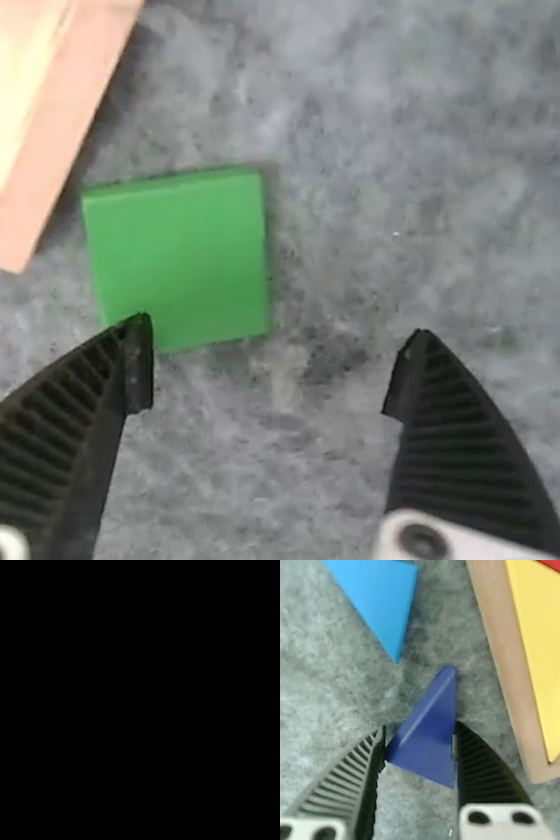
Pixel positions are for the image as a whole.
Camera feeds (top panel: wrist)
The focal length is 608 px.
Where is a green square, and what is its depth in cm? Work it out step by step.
Position in the image: (177, 252)
Edges: (93, 275), (268, 248)
Apparent span = sqrt((268 - 93)**2 + (275 - 248)**2) = 177 px
True span ~ 3.6 cm
Distance = focal length * true span / apparent span = 608 * 3.6 / 177 = 12.4 cm
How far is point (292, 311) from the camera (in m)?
0.137
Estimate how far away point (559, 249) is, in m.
0.137
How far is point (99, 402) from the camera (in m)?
0.100
